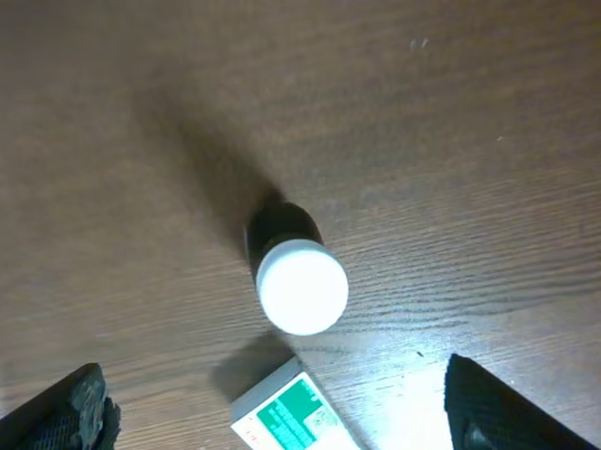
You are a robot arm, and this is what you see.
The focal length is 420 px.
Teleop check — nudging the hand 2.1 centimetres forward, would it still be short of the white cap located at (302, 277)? yep
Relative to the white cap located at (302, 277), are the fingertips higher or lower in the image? lower
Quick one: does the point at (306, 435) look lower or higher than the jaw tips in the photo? lower
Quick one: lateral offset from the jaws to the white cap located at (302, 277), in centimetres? 1.4 to the right
